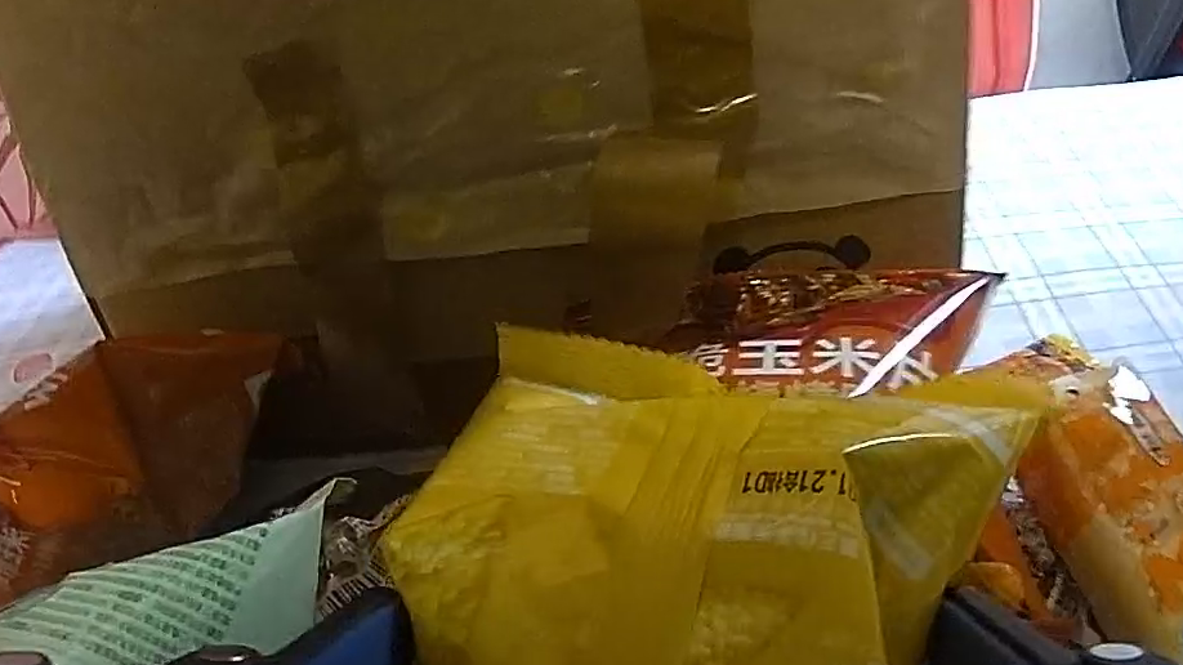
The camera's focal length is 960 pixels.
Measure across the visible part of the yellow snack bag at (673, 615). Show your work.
Actual size ~ 7.2 cm
Edges: (398, 586), (924, 642)
Apparent size = sqrt((924 - 398)**2 + (642 - 586)**2) = 529 px
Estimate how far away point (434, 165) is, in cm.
26.0
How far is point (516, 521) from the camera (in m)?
0.13
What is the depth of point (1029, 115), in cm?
48.8
